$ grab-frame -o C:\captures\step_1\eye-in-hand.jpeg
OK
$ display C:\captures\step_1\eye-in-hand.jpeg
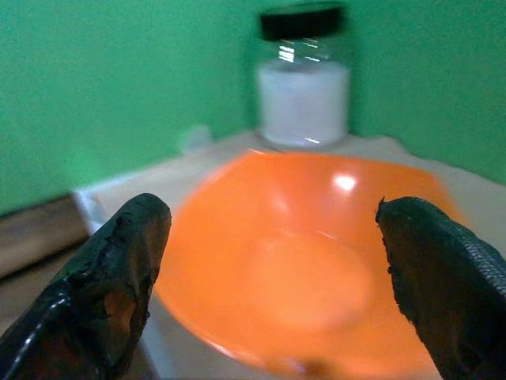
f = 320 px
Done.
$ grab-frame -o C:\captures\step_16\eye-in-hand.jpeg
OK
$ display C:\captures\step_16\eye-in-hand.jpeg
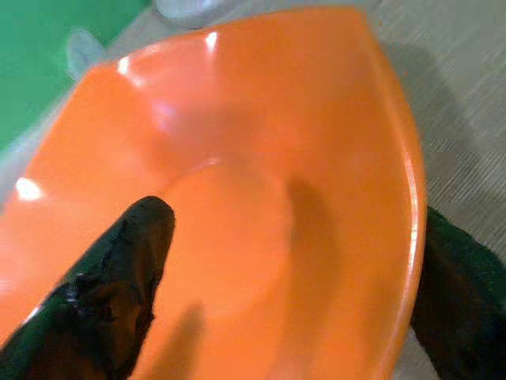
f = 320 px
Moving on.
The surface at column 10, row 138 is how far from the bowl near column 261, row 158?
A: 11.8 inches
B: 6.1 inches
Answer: A
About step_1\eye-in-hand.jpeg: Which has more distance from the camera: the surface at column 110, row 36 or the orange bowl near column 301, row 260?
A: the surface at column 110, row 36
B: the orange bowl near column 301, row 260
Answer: A
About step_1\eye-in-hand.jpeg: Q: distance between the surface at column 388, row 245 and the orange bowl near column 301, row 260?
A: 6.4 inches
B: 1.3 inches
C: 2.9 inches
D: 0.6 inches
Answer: A
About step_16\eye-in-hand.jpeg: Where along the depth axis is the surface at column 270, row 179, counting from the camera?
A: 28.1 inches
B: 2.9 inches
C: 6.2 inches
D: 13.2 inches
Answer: C
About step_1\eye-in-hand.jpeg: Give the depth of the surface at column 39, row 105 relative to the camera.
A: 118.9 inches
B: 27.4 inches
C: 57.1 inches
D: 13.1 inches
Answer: D
